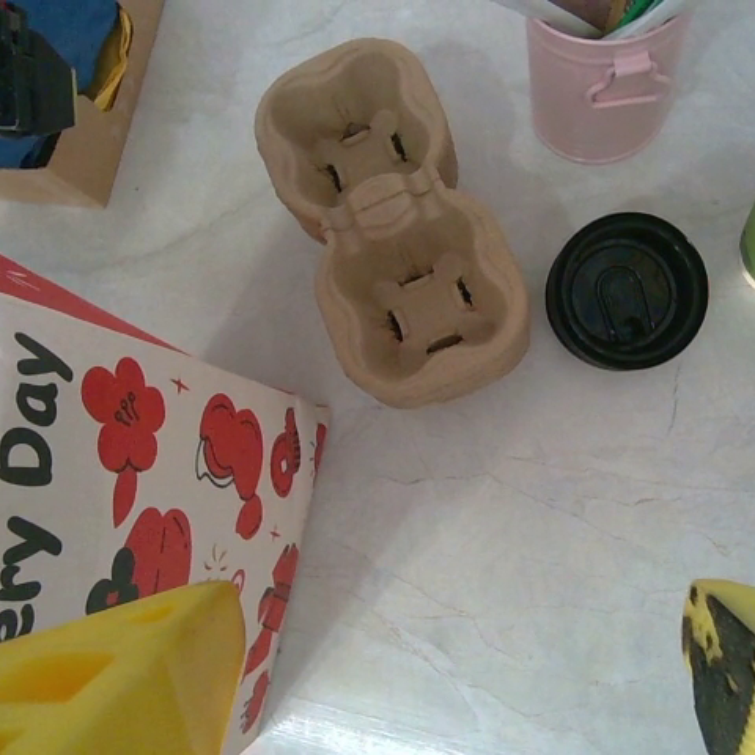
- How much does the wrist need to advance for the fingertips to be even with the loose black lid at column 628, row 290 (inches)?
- Close to 11.3 inches.
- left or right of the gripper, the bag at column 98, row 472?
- It's left for the bag at column 98, row 472.
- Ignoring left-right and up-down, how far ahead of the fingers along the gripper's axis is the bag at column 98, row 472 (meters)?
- Roughly 0.091 meters ahead of the tips.
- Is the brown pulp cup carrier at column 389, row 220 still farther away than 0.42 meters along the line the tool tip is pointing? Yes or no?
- no
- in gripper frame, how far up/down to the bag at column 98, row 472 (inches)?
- The gripper's vertical error to the bag at column 98, row 472, expressed in its own frame, is 1.5 inches down.
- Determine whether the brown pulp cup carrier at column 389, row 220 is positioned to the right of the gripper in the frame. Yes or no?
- no
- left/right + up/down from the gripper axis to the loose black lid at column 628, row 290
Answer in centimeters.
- The gripper should go 10.2 centimeters right and 4.3 centimeters down.
